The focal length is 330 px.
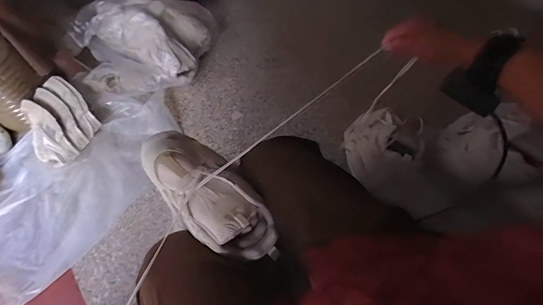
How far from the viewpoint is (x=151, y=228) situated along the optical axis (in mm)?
931

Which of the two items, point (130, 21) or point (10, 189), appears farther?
point (130, 21)

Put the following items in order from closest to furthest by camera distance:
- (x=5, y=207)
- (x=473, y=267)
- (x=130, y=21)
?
(x=473, y=267) → (x=5, y=207) → (x=130, y=21)

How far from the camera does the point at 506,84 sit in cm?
42.3

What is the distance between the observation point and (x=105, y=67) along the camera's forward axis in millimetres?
1103

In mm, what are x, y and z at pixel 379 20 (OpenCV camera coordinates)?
(416, -508, 1281)

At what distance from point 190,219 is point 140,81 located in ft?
2.386

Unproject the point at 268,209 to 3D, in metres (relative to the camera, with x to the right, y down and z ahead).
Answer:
(-0.004, 0.086, 0.507)

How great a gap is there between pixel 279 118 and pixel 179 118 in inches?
13.07

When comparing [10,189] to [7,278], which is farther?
[10,189]

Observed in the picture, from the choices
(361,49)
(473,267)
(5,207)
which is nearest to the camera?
(473,267)

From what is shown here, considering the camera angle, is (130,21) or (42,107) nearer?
(42,107)

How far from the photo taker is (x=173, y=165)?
1.620ft

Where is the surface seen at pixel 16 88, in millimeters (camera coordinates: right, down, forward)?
(-732, -185, 955)

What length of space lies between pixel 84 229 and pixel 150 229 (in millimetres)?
186

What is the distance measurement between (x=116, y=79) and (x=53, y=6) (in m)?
0.663

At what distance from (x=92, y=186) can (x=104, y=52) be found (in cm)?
49.3

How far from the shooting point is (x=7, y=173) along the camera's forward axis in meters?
1.020

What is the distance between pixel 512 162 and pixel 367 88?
0.498 meters

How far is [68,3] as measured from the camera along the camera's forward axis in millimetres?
1465

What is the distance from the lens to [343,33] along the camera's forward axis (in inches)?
54.17

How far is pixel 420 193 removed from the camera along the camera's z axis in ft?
2.373

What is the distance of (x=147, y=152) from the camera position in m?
0.526
